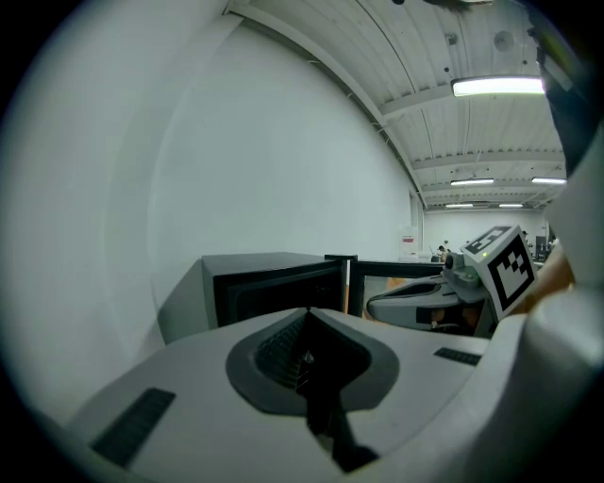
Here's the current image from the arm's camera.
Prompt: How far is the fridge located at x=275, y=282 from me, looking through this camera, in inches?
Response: Approx. 10.8 inches.

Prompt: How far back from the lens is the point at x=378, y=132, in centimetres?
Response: Approx. 164.3 centimetres.

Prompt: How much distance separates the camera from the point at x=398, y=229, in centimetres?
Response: Approx. 210.2 centimetres.

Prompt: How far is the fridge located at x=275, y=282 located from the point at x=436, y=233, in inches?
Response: Approx. 282.6 inches.

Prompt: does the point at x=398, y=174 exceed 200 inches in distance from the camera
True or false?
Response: False.

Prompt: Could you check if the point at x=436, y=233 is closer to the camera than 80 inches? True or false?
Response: False.

